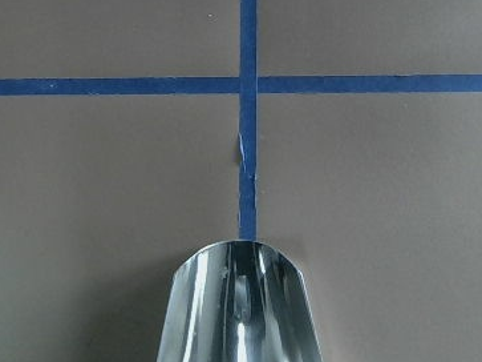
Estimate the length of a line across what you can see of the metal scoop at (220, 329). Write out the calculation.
Physical size ≈ 8.0 cm
Endpoints: (163, 329), (312, 329)
Size in pixels = 312 − 163 = 149 px
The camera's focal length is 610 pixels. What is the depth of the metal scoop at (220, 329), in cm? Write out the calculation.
Distance from the camera = focal length × physical size / size in pixels = 610 × 8.0 / 149 = 32.8 cm
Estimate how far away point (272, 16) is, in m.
0.364
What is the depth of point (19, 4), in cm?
37.7
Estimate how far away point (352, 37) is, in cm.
35.9
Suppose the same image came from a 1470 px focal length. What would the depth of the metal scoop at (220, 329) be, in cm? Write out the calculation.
Distance from the camera = focal length × physical size / size in pixels = 1470 × 8.0 / 149 = 78.9 cm
